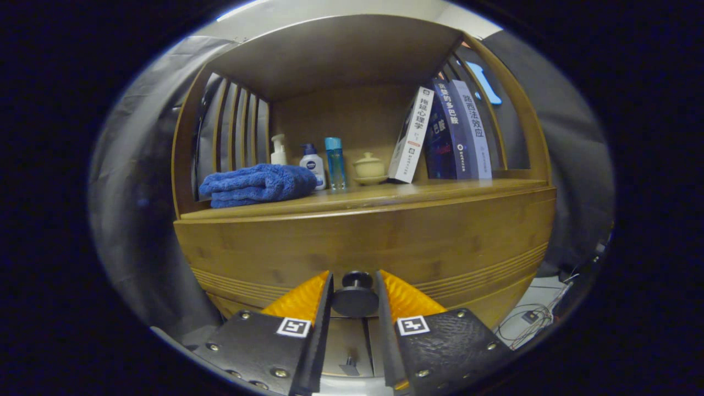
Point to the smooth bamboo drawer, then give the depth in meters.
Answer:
(385, 247), 0.151 meters

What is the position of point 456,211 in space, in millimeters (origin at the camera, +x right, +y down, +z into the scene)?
(89, 6, 143)

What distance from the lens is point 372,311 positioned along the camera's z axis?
0.117m

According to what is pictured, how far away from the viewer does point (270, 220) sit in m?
0.154

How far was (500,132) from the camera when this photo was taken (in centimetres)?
21.6

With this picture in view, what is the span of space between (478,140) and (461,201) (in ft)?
0.746

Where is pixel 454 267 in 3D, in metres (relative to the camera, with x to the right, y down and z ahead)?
(0.098, 0.071, 0.151)

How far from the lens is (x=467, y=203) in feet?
0.462

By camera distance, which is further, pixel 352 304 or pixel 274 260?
pixel 274 260

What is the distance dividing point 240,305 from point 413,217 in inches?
10.45

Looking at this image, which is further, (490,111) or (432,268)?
(490,111)

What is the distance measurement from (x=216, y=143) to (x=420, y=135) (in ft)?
1.338

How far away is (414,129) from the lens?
30.8 cm

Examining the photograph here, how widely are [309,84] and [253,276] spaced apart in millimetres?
560

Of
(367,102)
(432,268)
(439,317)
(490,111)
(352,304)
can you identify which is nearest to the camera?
(439,317)

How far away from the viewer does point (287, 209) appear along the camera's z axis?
0.161m

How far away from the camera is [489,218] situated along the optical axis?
0.467ft

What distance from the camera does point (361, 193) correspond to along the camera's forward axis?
0.754 feet
